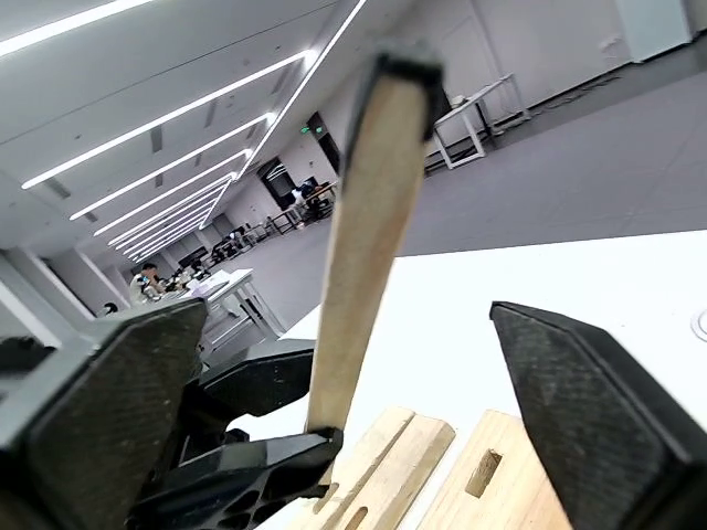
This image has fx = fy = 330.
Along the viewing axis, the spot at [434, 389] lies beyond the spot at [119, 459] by 296 mm.
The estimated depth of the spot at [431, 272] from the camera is 618 mm.
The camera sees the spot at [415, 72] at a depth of 71 mm.
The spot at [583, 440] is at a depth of 62 mm.
